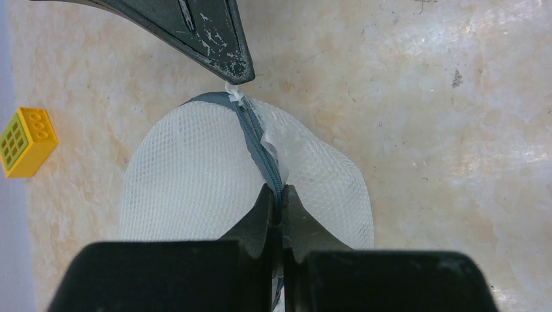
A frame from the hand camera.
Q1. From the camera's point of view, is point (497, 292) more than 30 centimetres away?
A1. no

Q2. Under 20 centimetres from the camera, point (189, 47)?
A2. yes

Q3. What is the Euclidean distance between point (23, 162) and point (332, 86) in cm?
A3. 46.5

